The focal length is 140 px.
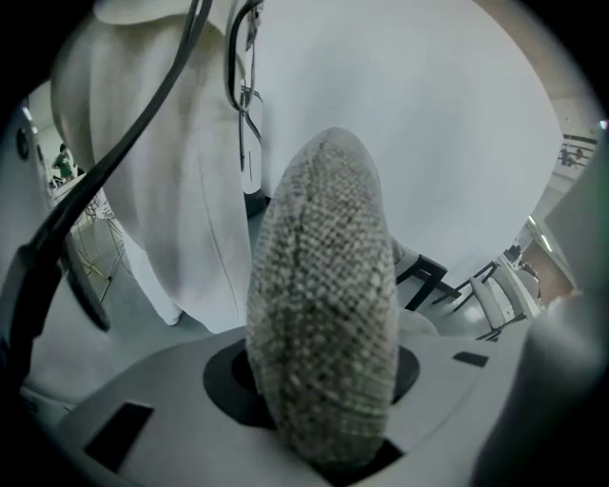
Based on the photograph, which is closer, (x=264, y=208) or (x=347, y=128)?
(x=347, y=128)

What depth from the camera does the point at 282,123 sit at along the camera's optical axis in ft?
3.16

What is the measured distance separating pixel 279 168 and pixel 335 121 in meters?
0.63

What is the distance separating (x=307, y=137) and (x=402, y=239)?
113.7 cm

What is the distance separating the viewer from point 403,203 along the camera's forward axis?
941mm

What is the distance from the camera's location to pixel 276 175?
4.132ft

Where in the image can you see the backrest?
(324,284)

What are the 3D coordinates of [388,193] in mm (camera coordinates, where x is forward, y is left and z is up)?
(959, -619, 399)

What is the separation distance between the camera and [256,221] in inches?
48.51

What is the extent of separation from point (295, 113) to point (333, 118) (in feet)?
1.02

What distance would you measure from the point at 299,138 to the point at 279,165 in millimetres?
308

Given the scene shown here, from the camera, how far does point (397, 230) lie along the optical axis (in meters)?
1.08

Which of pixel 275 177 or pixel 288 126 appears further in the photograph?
pixel 275 177

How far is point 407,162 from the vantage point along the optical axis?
785mm

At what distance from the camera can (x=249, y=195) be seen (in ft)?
3.73

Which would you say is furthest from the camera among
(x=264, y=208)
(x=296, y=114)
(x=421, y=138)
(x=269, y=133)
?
(x=264, y=208)

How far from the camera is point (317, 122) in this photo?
87.4cm

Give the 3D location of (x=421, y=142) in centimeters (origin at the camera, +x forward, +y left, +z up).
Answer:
(67.2, -75.8, 69.2)
